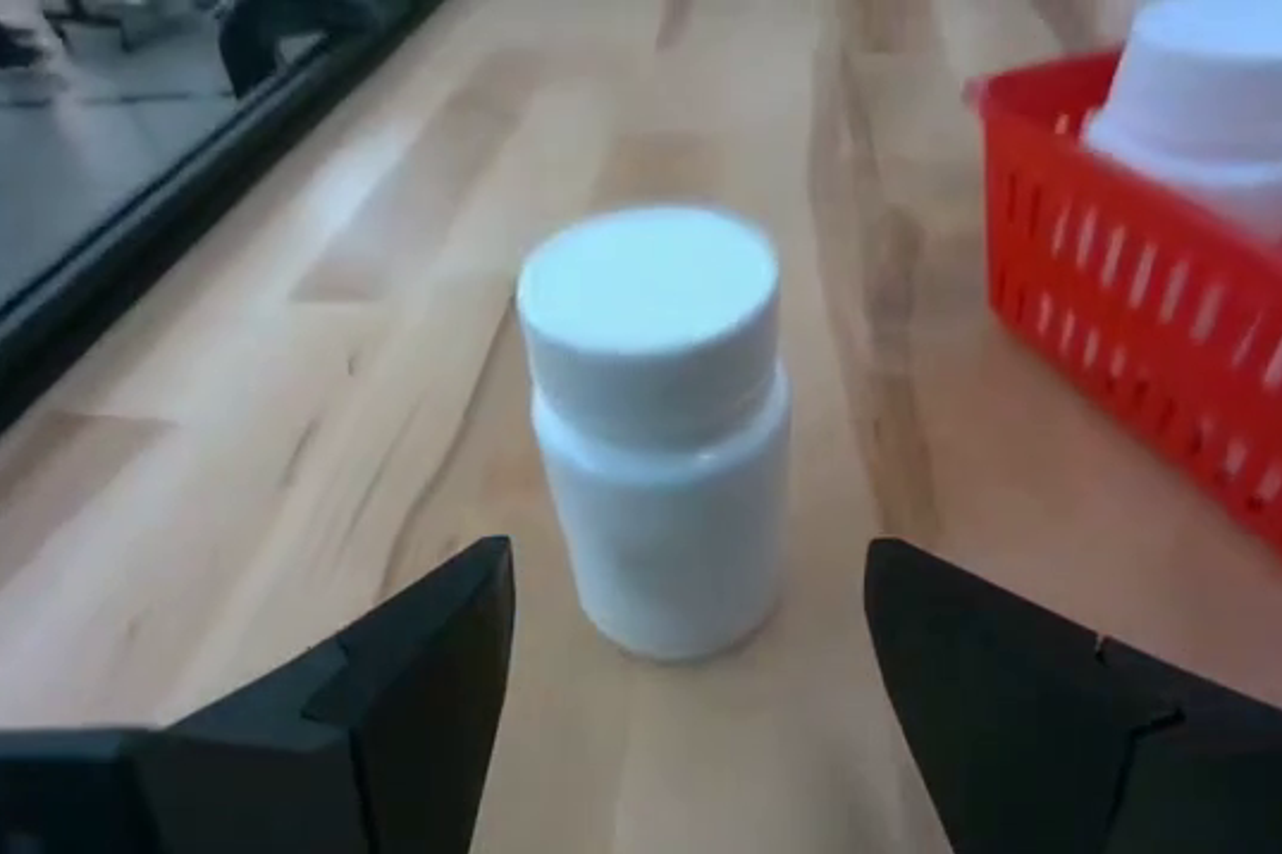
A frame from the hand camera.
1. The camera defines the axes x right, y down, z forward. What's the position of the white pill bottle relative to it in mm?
4, -20, 101
